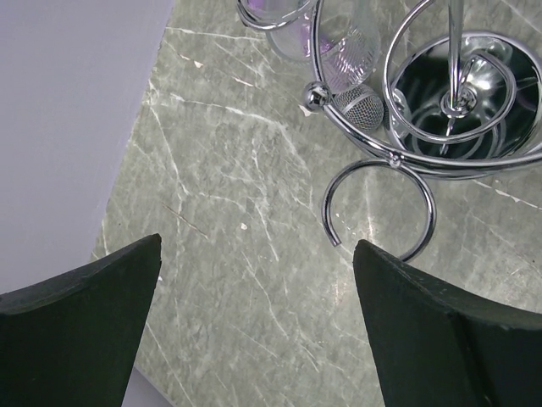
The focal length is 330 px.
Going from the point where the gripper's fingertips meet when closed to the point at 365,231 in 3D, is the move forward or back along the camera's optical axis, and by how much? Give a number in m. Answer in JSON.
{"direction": "forward", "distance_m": 0.242}

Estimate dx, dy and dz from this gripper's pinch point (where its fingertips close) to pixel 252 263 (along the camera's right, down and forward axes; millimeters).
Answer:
(-18, 62, 313)

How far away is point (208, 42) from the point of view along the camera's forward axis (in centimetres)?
48.6

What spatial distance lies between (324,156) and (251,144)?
4.19 inches

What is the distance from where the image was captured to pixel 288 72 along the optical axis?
1.412 feet

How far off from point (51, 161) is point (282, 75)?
36.2 centimetres

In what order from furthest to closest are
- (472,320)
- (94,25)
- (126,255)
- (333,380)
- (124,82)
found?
(124,82) → (94,25) → (333,380) → (126,255) → (472,320)

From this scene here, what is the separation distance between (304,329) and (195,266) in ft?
0.624

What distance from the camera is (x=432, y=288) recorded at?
8.8 cm

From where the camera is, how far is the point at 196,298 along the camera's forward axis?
1.672 feet

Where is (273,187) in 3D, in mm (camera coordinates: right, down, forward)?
(4, -24, 445)

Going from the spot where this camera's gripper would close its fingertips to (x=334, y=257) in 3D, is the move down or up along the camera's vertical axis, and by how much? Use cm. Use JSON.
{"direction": "down", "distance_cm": 4.6}

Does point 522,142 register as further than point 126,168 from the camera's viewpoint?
No

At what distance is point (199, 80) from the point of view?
49.5 centimetres

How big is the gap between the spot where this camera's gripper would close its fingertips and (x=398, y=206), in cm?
27.1

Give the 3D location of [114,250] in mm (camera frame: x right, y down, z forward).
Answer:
(-278, 80, 592)

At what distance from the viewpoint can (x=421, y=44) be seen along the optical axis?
35.7 centimetres

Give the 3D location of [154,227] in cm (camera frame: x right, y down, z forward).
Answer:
(-19.0, 3.6, 54.6)

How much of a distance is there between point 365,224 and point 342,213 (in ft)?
0.099

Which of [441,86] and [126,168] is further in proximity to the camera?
[126,168]

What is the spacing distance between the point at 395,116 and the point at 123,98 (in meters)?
0.415

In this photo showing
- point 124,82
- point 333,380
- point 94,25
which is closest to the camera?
point 333,380

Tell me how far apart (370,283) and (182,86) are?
0.475 m

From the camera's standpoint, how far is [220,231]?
0.486 m

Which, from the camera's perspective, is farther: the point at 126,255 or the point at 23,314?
the point at 126,255

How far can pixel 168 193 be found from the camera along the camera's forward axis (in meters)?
0.529

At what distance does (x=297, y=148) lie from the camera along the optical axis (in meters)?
0.427
